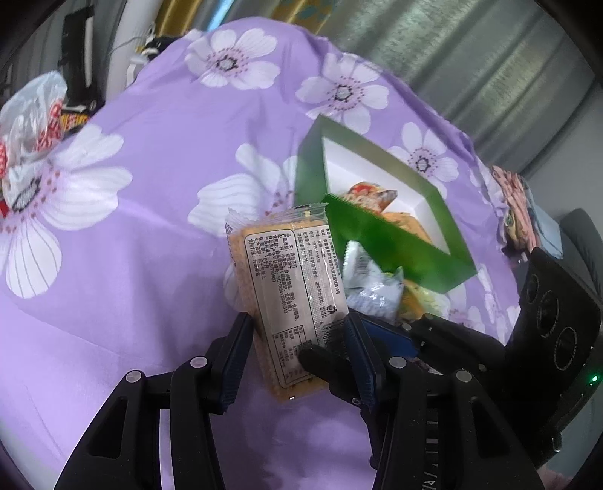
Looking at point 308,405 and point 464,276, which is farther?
point 464,276

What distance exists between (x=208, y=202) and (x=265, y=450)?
0.206 meters

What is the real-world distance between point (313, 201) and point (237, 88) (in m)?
0.370

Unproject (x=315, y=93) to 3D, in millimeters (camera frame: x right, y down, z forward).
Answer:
(38, -388, 449)

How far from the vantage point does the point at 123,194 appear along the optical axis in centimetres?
15.4

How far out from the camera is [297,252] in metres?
0.126

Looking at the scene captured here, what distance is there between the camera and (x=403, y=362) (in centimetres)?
7.5

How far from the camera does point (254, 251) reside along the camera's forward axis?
0.118 m

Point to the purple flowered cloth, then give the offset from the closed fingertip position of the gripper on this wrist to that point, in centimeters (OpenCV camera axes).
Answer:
(150, 170), offset (-14.5, -12.0, 5.2)

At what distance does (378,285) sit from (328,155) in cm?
24.6

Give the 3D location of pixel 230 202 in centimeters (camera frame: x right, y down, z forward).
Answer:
(-6.6, -5.3, 21.2)

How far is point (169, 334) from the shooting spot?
0.126 metres

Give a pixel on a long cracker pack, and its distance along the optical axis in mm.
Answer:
(290,287), 119 mm

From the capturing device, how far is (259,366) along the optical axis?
0.144m

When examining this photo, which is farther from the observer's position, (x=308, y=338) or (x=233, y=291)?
(x=233, y=291)

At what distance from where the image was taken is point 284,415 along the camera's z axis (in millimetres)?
131

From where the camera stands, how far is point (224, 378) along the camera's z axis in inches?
2.80

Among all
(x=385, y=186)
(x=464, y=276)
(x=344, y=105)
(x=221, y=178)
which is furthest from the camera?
(x=344, y=105)

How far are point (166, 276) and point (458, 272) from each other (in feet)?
1.092
